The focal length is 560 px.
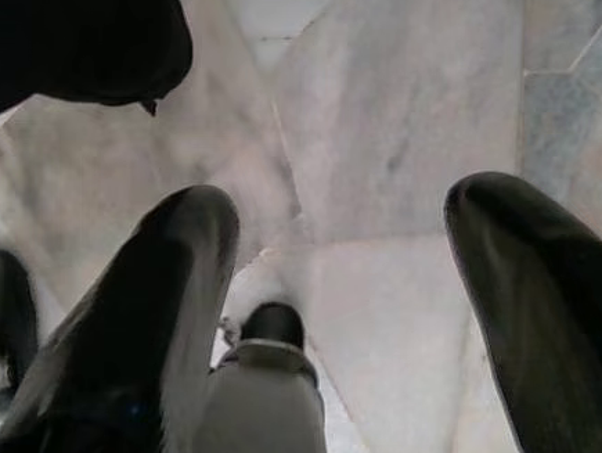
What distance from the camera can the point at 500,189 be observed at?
9.2 centimetres

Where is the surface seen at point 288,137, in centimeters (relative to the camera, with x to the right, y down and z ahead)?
(-1.5, -10.3, 63.4)

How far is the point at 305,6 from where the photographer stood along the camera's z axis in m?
0.631

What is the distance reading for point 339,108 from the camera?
635 millimetres

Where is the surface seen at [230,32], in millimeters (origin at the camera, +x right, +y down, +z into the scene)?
(-82, -224, 629)

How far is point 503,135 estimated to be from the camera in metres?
0.640

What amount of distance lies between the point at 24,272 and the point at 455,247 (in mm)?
634

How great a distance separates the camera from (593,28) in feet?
2.101

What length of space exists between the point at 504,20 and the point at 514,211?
2.084ft

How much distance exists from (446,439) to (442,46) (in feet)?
1.482

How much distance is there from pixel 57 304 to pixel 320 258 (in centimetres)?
30.9

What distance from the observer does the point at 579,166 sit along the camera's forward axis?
0.644 m

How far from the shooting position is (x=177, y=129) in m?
0.629

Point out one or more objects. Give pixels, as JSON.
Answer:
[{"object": "black garment", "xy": [4, 0]}]

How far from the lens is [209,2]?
627mm
